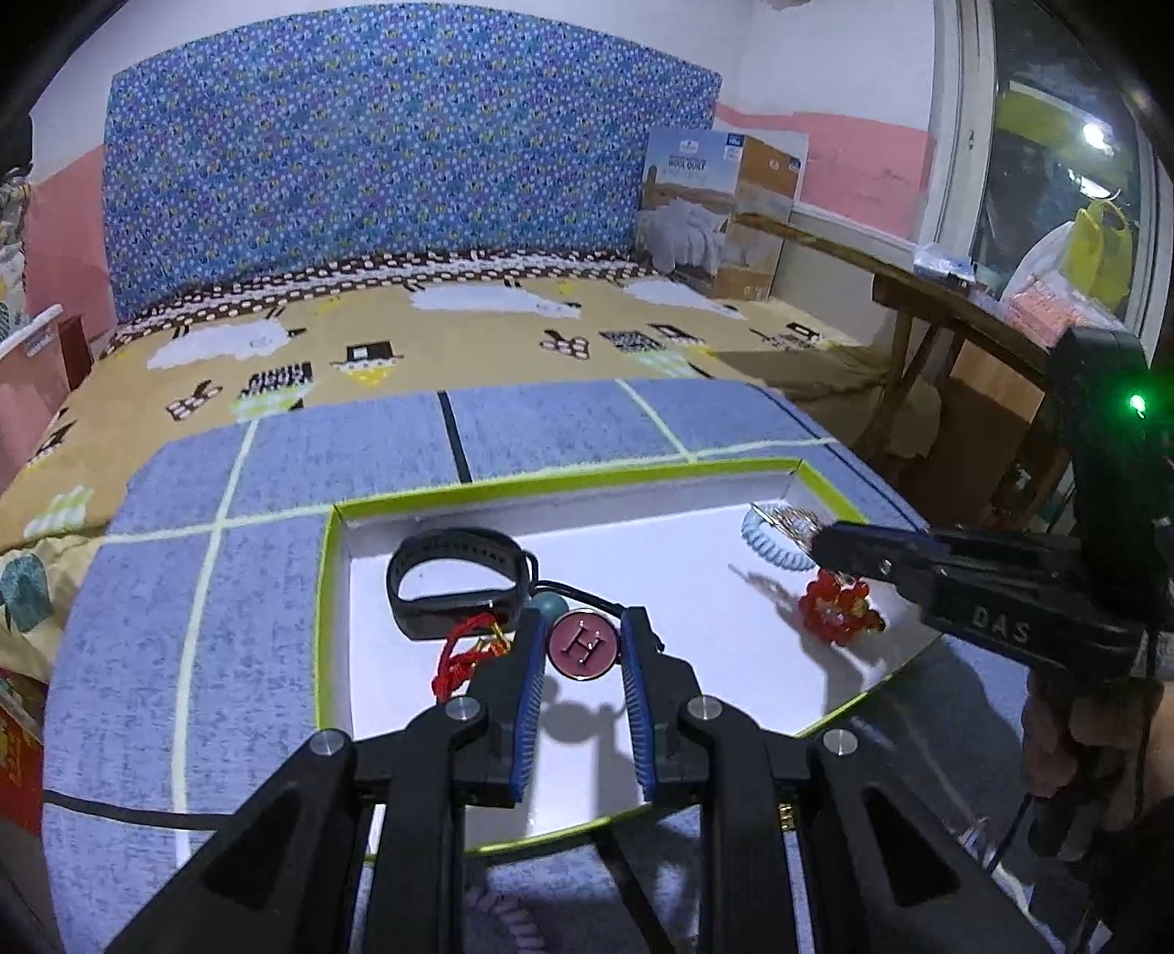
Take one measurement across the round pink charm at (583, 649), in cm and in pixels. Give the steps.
Physical size ≈ 1.9 cm
Edge pixels: (583, 610), (583, 680)
Size in the image = 680 − 610 = 70 px
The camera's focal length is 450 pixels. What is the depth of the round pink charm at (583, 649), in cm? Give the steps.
Depth = focal length × physical size ÷ size in the image = 450 × 1.9 ÷ 70 = 12.2 cm
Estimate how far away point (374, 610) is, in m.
0.18
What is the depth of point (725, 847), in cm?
4.3
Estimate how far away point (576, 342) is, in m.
0.69
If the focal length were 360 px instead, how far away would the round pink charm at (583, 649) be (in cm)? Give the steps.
Depth = focal length × physical size ÷ size in the image = 360 × 1.9 ÷ 70 = 9.8 cm
